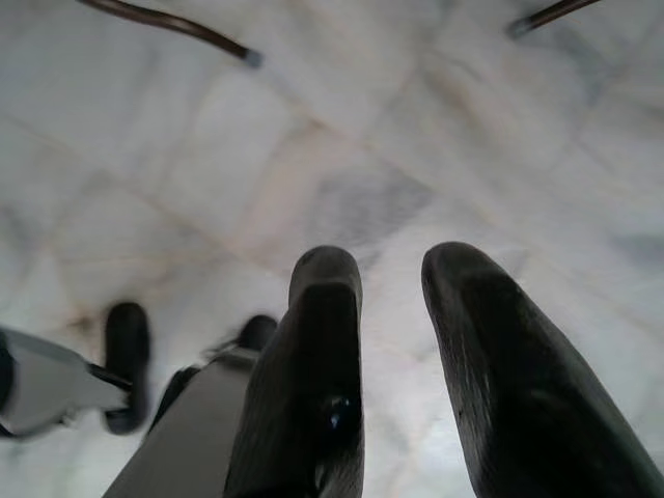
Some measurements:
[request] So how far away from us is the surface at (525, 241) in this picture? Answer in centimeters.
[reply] 67.7 centimeters
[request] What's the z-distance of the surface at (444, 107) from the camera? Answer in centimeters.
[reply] 69.3 centimeters
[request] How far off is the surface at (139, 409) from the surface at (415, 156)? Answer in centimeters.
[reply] 58.1 centimeters
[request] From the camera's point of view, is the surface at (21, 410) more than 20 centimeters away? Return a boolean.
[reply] true
